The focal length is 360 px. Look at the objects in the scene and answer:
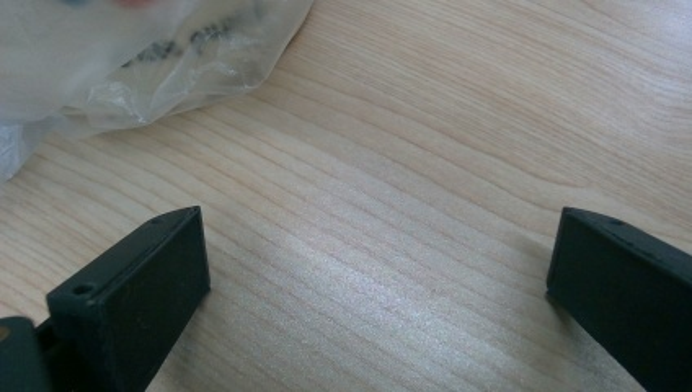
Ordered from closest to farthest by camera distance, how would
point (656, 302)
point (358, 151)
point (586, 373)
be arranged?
point (656, 302)
point (586, 373)
point (358, 151)

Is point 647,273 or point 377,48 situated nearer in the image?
point 647,273

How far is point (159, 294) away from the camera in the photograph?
64mm

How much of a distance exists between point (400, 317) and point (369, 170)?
1.83 inches

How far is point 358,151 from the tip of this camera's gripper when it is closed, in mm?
23

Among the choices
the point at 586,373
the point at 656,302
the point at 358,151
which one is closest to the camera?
the point at 656,302

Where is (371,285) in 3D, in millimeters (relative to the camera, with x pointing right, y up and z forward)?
(7, -25, 101)

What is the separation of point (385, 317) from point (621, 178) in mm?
89

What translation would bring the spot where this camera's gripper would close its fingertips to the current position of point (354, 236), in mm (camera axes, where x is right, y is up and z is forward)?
(-6, -6, -5)

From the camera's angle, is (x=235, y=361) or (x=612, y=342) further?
(x=235, y=361)

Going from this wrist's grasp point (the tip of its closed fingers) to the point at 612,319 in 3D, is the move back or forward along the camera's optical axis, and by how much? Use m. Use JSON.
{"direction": "back", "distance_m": 0.042}

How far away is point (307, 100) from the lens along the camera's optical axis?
0.129 m

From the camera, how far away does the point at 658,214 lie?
108 mm

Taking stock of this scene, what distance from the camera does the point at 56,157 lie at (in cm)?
12.0

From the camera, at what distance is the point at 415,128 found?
0.124 m

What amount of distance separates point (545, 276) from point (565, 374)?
2.5cm

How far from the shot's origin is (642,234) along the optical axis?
0.070 metres

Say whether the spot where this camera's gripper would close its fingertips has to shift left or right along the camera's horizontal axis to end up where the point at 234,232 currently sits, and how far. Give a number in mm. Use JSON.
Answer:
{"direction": "left", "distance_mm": 43}

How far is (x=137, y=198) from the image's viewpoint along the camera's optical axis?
0.113m

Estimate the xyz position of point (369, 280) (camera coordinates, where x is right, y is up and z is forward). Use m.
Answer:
(0.007, -0.024, 0.101)

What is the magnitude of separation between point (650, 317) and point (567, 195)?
0.055 m

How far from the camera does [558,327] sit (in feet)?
0.310

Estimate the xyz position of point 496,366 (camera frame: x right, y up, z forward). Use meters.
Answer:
(0.039, -0.044, 0.091)

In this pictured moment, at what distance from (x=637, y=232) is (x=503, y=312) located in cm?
3.9

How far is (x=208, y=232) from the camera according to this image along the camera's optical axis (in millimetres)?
108
